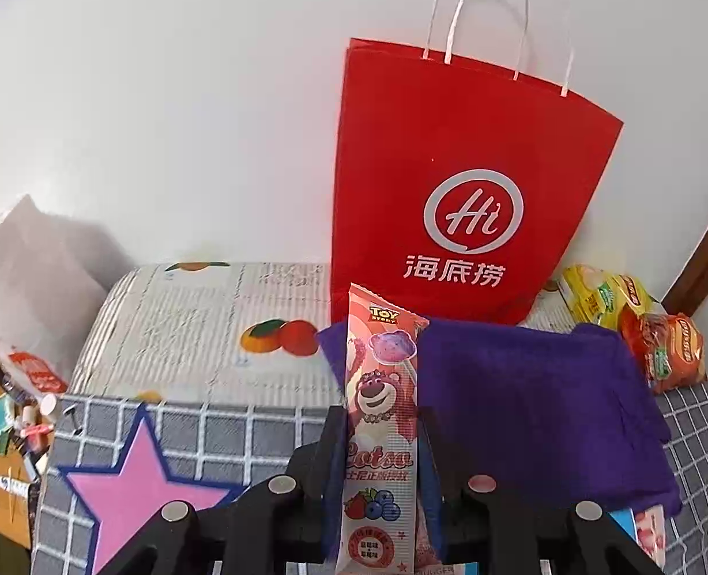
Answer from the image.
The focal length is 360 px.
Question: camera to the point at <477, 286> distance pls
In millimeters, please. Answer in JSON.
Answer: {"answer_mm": 330}

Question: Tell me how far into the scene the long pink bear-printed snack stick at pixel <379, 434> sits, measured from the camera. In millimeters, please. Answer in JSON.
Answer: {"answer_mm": 108}

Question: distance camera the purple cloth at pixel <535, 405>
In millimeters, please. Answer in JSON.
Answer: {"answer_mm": 308}

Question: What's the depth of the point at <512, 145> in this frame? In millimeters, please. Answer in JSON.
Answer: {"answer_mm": 228}

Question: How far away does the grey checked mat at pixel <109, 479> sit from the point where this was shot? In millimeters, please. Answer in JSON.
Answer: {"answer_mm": 219}

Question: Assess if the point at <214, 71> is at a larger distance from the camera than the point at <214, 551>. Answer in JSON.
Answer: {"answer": true}

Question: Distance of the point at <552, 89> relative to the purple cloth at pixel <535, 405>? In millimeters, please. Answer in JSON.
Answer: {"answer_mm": 325}

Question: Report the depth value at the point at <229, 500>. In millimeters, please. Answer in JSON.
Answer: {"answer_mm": 228}

